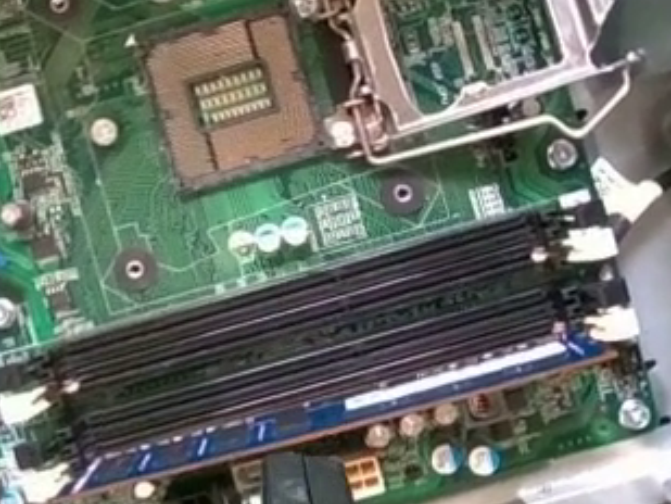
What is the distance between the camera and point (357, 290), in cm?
Close to 22.8 centimetres.
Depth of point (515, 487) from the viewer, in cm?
Roughly 24.9 centimetres from the viewpoint.
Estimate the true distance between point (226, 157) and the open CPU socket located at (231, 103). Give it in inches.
I get 0.6 inches.
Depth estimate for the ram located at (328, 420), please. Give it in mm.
Roughly 202 millimetres from the viewpoint.
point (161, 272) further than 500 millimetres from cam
No
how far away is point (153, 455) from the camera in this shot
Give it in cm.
The camera is 21.2 centimetres from point (153, 455).
